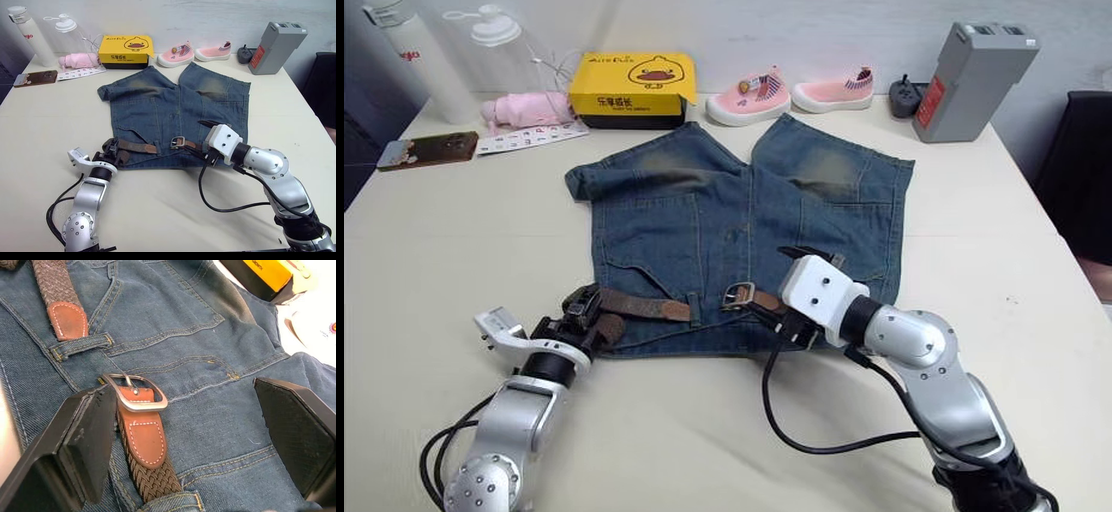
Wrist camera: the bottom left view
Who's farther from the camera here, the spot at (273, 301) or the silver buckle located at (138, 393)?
the spot at (273, 301)
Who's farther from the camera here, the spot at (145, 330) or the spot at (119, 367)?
the spot at (145, 330)
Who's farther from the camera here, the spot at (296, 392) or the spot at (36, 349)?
the spot at (36, 349)
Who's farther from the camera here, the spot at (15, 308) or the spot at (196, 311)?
the spot at (196, 311)
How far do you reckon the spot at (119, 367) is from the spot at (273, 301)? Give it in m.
0.406 meters
